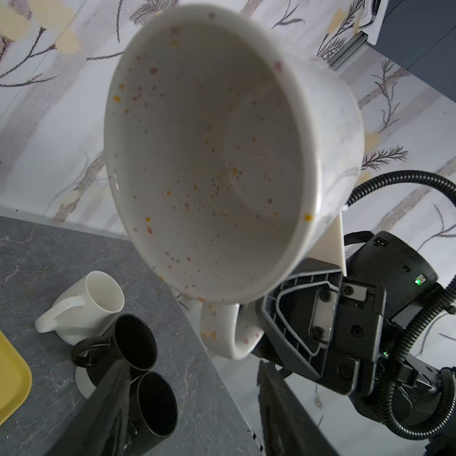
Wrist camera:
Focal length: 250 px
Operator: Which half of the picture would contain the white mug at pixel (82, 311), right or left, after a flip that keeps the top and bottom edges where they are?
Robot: Right.
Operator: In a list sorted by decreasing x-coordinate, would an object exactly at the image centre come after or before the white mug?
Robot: Before.
